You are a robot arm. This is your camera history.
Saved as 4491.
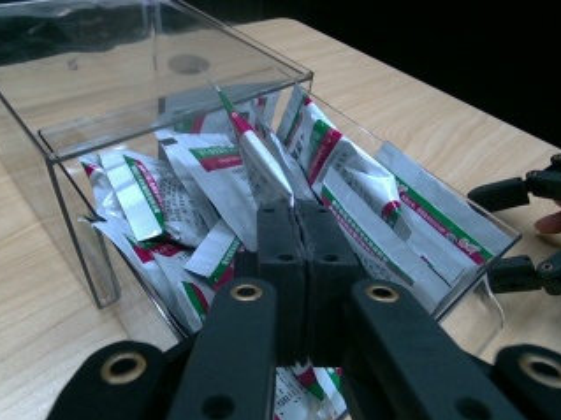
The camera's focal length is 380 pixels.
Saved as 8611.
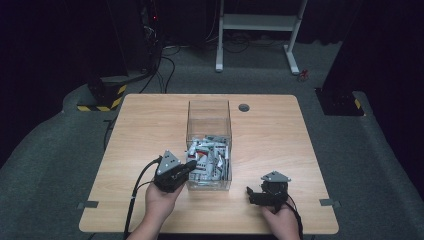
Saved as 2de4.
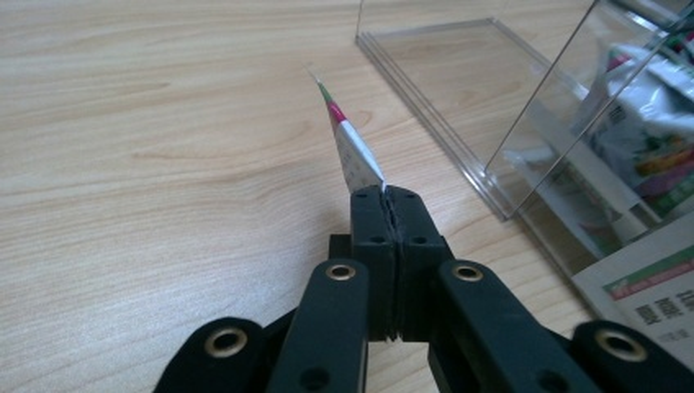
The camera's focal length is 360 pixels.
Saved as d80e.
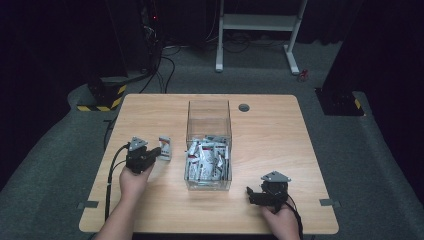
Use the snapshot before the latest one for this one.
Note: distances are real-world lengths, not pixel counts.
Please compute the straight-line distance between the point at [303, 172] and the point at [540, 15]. 32.6 centimeters
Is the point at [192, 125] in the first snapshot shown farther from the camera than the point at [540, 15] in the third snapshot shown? nope
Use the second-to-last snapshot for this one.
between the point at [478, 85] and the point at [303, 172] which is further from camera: the point at [478, 85]
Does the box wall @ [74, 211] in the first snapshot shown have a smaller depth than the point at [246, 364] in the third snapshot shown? nope
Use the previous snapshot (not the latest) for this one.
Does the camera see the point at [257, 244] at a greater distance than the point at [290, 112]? nope
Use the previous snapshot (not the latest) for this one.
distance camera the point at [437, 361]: 7.4 centimeters
